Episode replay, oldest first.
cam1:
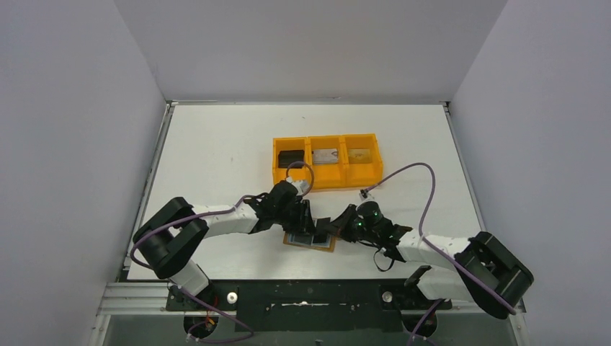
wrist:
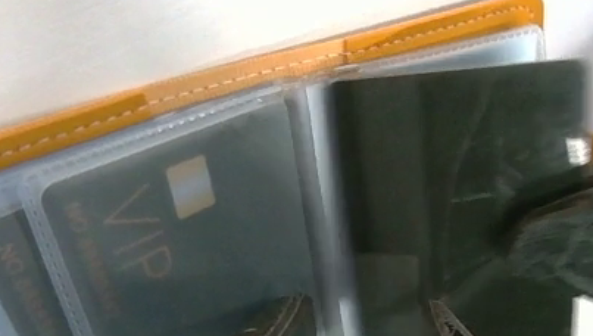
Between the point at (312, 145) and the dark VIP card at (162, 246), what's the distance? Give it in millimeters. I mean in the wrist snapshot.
38 mm.

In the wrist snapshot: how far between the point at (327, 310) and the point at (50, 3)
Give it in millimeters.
87 mm.

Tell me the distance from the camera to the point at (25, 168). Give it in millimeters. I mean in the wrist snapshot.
114 mm.

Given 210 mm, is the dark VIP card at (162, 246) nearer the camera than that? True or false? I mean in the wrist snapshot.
True.

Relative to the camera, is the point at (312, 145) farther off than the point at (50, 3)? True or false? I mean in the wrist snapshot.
True.

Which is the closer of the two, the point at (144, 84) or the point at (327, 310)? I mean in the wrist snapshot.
The point at (144, 84).

